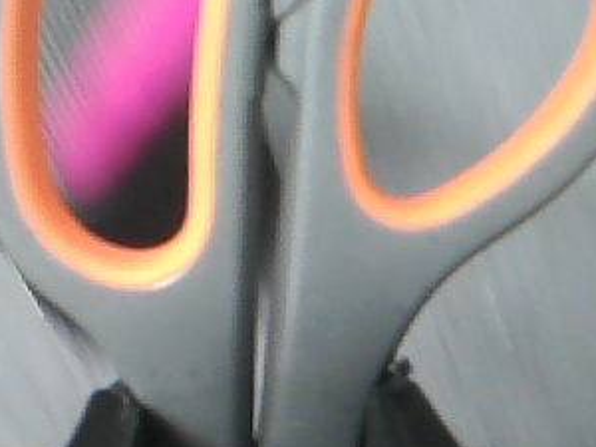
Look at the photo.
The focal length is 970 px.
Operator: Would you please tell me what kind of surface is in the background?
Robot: A grey, faintly streaked surface
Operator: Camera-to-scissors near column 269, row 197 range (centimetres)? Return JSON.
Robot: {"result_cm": 12.0}
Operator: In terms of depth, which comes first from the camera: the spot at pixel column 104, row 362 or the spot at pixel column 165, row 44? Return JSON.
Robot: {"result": "spot at pixel column 165, row 44"}
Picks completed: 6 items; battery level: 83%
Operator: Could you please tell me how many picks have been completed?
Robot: 6 items
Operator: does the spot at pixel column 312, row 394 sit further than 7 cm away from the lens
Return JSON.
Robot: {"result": true}
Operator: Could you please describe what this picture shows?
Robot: It is a blurry close-up of the grey and orange handles of a pair of scissors, with something bright pink behind one of the finger loops and dark gripper tips at the bottom edge.
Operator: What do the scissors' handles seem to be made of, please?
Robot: They seem to be made of plastic.
